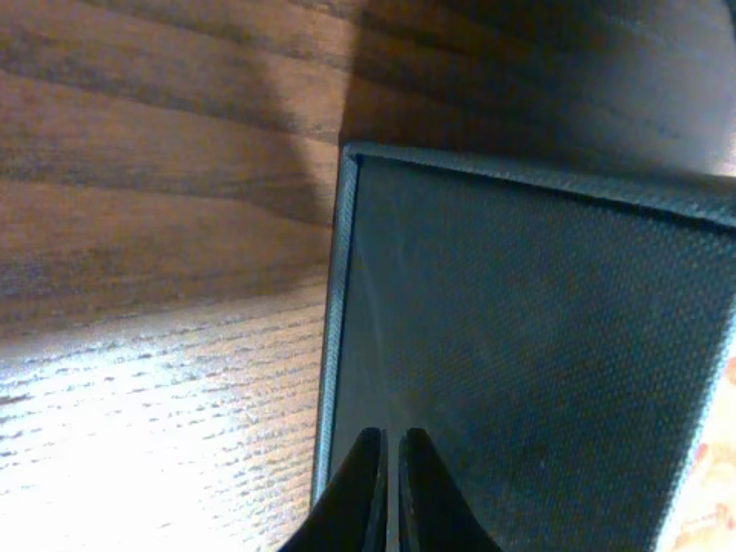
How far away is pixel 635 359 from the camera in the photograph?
61 millimetres

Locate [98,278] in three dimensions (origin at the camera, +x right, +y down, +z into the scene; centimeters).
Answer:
(-4.8, 0.0, 9.1)

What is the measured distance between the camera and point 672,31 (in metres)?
0.169

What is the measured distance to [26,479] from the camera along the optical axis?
0.095m

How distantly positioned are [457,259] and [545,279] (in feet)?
0.062

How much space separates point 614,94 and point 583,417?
0.437 ft

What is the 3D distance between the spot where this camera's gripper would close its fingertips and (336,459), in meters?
0.038

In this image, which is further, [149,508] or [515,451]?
[149,508]

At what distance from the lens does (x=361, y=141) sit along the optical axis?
0.367ft

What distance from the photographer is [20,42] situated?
75 millimetres

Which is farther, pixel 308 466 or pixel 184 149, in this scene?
pixel 308 466

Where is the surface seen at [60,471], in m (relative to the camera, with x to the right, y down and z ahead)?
(-0.059, 0.038, 0.098)

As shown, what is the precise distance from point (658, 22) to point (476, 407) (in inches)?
6.12

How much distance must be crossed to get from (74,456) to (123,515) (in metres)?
0.020

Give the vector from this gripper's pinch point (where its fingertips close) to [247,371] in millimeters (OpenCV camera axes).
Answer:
(-31, -12, 20)

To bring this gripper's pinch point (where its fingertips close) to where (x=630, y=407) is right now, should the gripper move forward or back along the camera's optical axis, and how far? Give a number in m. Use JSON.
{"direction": "back", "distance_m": 0.032}

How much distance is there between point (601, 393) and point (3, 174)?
0.094m

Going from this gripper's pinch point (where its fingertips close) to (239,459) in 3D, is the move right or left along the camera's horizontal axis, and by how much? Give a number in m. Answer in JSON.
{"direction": "left", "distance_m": 0.034}

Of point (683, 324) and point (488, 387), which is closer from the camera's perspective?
point (683, 324)

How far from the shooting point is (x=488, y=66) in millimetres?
127

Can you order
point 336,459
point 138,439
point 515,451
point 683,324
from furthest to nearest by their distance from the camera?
point 336,459
point 138,439
point 515,451
point 683,324

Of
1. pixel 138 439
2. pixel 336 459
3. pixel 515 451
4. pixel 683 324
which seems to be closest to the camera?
pixel 683 324

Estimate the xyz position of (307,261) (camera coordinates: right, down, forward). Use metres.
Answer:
(-0.014, -0.003, 0.115)

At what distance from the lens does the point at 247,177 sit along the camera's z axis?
0.330 feet

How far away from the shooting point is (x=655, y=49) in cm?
16.6

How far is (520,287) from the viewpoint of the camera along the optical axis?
2.99 inches
